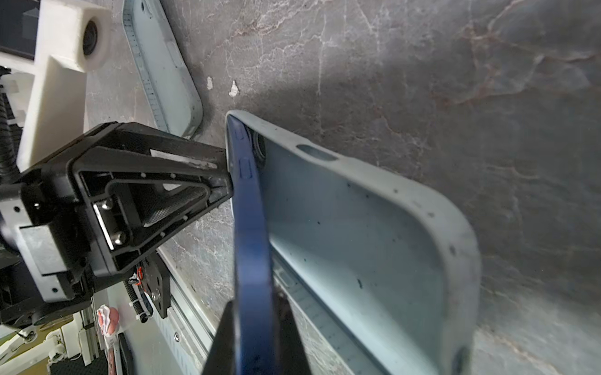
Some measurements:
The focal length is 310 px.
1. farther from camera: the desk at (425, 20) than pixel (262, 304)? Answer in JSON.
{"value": true}
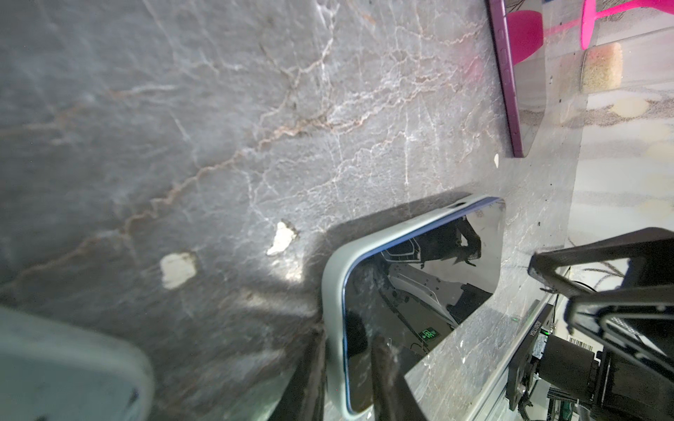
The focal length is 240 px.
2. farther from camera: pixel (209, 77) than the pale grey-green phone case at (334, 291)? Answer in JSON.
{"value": false}
